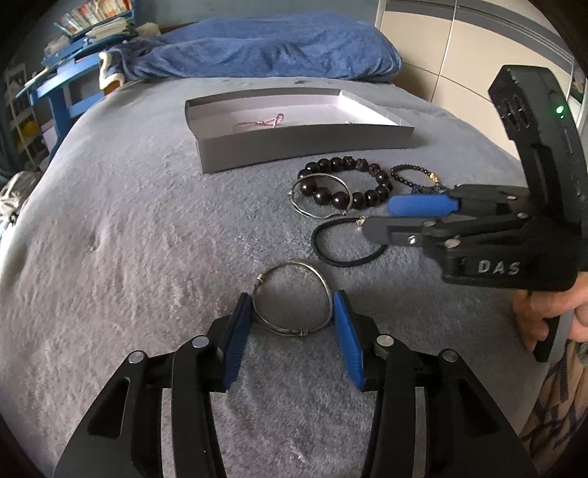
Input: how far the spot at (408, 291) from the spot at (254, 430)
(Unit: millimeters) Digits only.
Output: 118
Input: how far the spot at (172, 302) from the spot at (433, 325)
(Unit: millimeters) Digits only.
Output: 154
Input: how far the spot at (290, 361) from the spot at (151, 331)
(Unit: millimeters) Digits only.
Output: 75
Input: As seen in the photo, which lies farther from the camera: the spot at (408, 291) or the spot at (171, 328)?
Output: spot at (408, 291)
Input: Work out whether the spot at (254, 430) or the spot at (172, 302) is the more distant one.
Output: spot at (172, 302)
